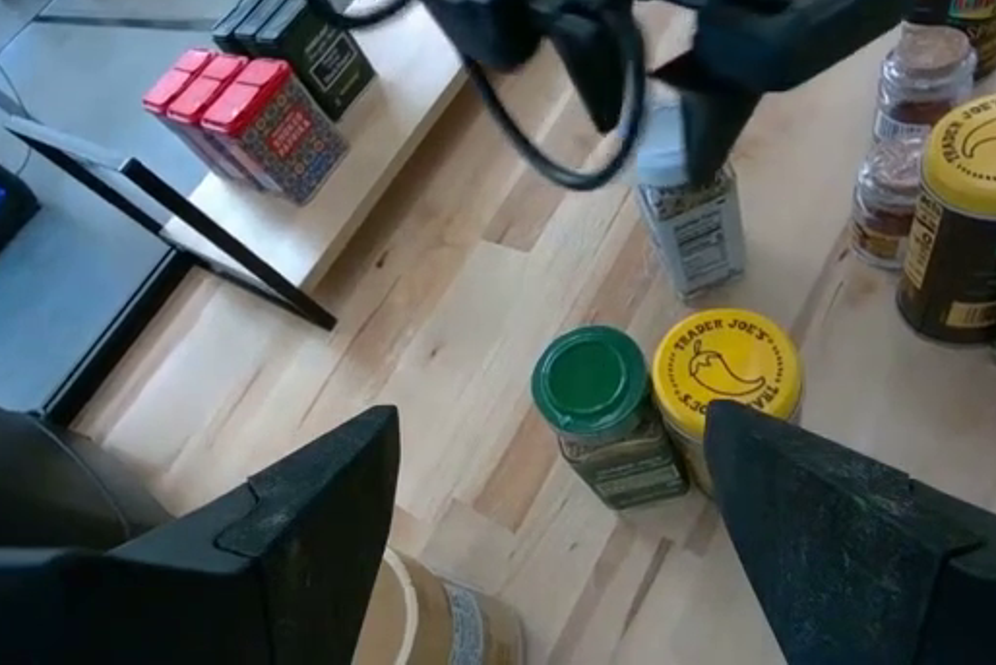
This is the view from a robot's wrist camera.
Q: Sliding the pale lid straight sideways out of the frame, which way is the longer trip, right or left?
A: right
B: left
A: B: left
Q: If you counted objects on each side of the photo's vertical midline, which side's count, right or left, would include the pale lid?
A: left
B: right
A: B: right
